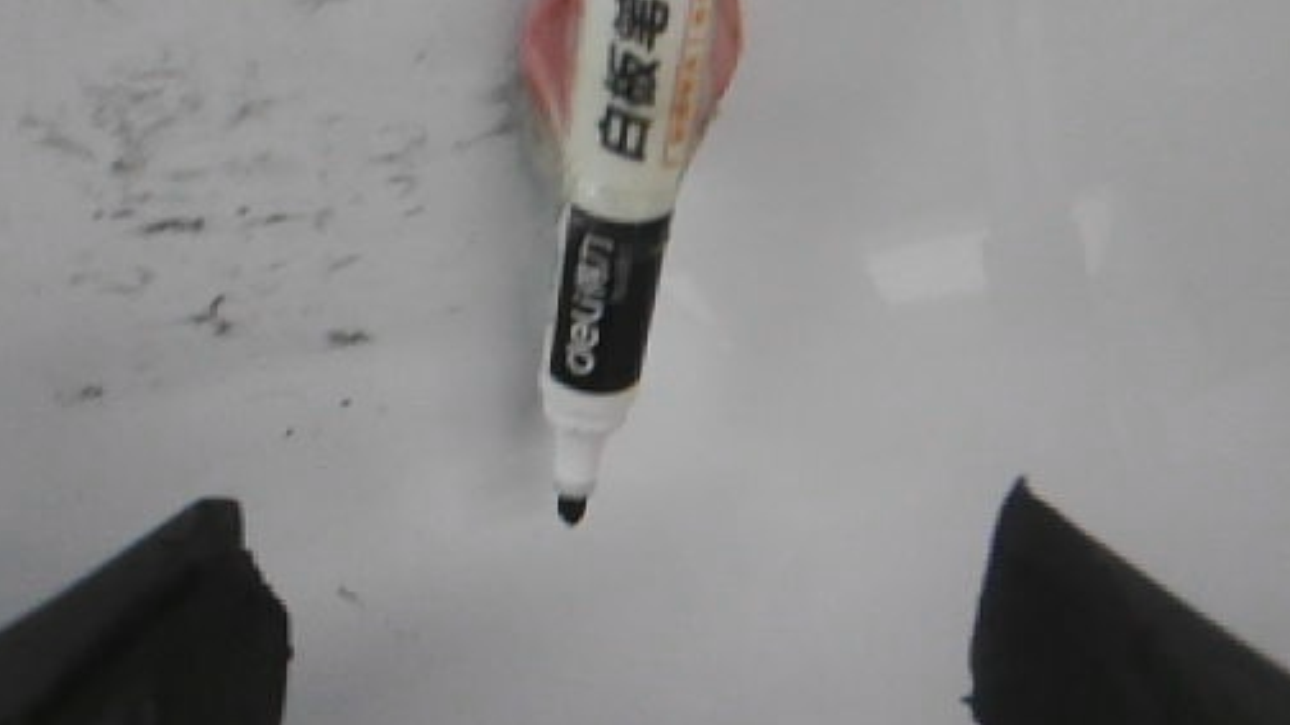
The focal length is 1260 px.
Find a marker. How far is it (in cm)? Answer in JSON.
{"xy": [630, 39], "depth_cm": 14.9}
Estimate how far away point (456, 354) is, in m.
0.200
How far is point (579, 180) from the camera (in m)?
0.159
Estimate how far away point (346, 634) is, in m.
0.230
